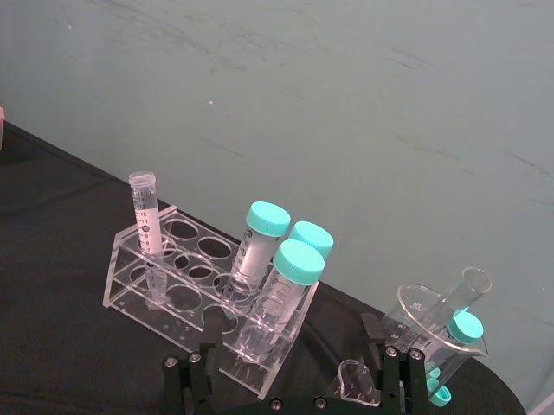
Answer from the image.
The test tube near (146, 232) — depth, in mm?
about 264 mm

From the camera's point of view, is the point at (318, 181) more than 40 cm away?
yes

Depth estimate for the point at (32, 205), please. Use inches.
about 14.5 in

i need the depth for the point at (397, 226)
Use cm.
about 74.2 cm

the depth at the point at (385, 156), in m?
about 0.696 m

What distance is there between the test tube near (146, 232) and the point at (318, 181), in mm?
about 539 mm

